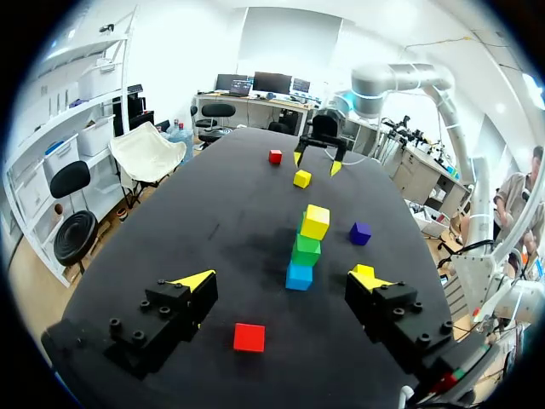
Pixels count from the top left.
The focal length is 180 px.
[request] How much larger is the depth of the point at <390, 118> than that of the point at <321, 141>?
[reply] 1.87 m
[request] Compare the depth of the point at <335, 65> and the point at <262, 286>. Which is farther?
[reply] the point at <335, 65>
[request] Give me the depth of the point at <263, 64>.
[reply] 2.45 m
[request] From where the camera stands, is the point at <262, 263> or the point at <209, 135> closer?
[reply] the point at <262, 263>
